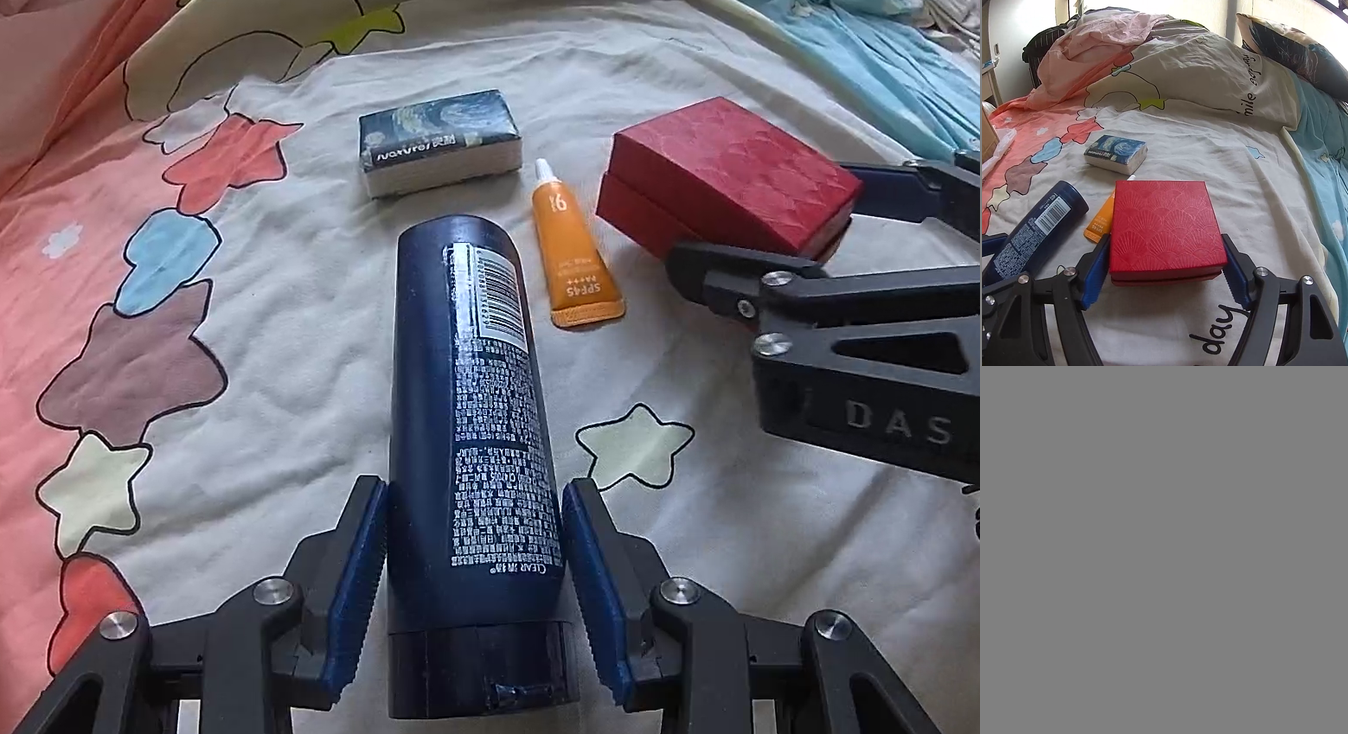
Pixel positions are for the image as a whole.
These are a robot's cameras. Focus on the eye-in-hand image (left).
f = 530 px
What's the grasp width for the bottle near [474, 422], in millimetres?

36 millimetres

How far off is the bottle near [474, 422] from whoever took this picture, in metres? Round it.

0.11 metres

